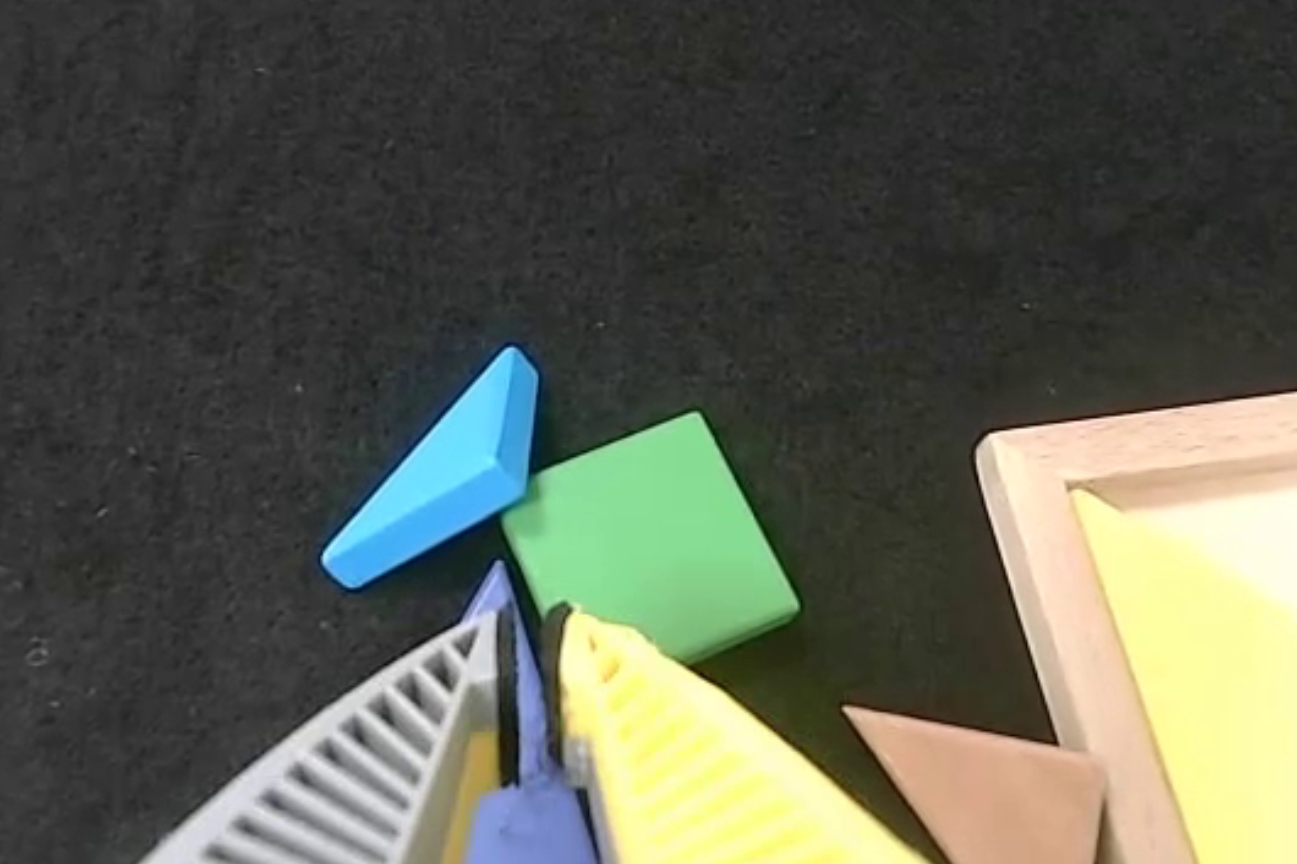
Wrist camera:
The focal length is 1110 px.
From one end to the other, the blue triangle at (439,478) is roughly 4.0 centimetres.
The blue triangle at (439,478) sits 16.5 centimetres from the camera.
The distance separating the blue triangle at (439,478) and the tan triangle at (989,808) is roughly 9.1 centimetres.
Measured from the camera, the green square at (647,532) is 16.8 centimetres away.
